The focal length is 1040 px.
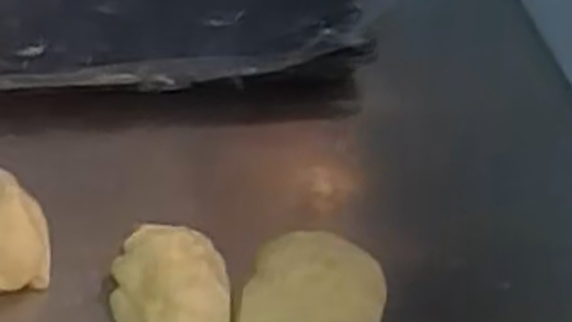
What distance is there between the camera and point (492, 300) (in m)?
1.11

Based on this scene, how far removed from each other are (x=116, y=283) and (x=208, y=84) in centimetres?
25.2

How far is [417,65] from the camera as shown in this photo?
0.96 metres

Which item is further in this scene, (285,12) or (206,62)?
(285,12)

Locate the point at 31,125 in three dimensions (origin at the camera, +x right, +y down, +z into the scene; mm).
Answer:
(-225, -31, 909)

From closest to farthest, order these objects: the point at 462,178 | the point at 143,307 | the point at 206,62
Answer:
the point at 143,307 < the point at 206,62 < the point at 462,178

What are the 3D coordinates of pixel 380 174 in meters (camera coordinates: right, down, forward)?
(0.093, 0.013, 1.026)

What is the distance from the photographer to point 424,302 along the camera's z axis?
3.618 ft

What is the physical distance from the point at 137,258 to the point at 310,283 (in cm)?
12.5

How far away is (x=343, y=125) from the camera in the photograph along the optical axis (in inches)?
38.70

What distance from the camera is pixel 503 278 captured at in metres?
1.10

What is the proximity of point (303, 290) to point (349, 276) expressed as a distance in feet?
0.11

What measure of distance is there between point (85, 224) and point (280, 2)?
0.33 m

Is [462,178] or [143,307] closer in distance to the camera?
[143,307]

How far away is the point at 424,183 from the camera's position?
1040mm

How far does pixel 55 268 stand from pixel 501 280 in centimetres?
52.0

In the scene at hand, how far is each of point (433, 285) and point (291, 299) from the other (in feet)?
1.30

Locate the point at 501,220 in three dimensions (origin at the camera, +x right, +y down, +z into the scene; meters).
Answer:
(0.219, 0.060, 1.069)

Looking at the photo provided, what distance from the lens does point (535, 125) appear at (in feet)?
3.37

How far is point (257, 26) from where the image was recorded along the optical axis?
3.555ft

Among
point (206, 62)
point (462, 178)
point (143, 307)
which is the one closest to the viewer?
point (143, 307)

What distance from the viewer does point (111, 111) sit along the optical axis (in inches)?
36.56

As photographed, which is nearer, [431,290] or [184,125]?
[184,125]
